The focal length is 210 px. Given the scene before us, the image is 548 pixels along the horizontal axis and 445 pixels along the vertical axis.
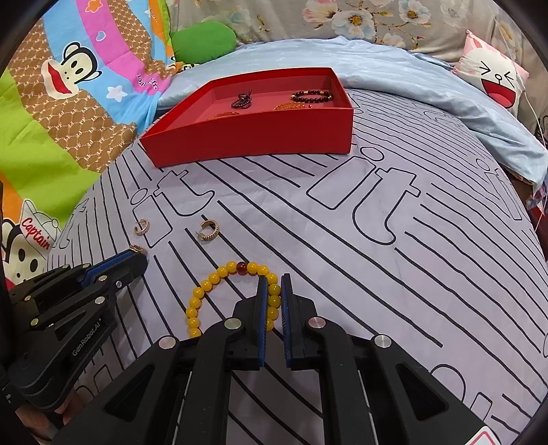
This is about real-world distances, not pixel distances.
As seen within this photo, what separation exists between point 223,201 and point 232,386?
14.4 cm

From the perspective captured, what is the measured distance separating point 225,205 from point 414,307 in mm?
165

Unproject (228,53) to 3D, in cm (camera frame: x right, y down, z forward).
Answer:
(-23.0, -87.2, 75.4)

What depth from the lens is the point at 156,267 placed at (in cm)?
15.2

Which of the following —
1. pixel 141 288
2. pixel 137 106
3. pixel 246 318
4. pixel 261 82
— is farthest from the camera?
pixel 137 106

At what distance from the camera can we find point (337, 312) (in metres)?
0.114

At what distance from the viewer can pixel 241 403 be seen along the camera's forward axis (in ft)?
0.291

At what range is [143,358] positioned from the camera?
5.4 centimetres

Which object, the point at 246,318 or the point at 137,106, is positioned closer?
the point at 246,318

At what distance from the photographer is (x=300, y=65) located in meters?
0.377

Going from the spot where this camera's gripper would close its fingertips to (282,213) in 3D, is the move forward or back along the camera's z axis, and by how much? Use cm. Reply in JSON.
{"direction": "forward", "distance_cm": 3.5}

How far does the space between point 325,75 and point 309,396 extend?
0.441 meters

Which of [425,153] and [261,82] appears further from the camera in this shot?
[261,82]

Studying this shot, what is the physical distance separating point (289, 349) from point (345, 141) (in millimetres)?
184

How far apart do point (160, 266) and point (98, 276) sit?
0.055m

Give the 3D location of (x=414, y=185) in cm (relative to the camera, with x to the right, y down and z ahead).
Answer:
(12.8, -4.1, 16.1)

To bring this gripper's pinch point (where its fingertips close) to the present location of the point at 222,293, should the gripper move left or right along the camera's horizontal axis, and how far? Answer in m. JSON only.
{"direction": "left", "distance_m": 0.036}

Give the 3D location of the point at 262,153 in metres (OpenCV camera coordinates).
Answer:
(-0.013, -0.080, 0.210)

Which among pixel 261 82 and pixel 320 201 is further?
pixel 261 82

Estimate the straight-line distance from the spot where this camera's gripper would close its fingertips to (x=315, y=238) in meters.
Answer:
0.045

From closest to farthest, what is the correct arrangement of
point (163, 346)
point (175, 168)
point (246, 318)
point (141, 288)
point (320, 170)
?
point (163, 346)
point (246, 318)
point (141, 288)
point (320, 170)
point (175, 168)

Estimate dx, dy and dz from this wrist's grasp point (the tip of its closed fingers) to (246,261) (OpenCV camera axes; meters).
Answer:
(-0.020, -0.015, 0.015)

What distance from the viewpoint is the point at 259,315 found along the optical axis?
8.6 cm

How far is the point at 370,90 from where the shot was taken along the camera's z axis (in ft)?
1.037

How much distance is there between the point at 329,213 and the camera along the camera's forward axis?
0.157 meters

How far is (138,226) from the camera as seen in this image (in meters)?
0.183

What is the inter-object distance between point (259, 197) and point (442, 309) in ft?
0.542
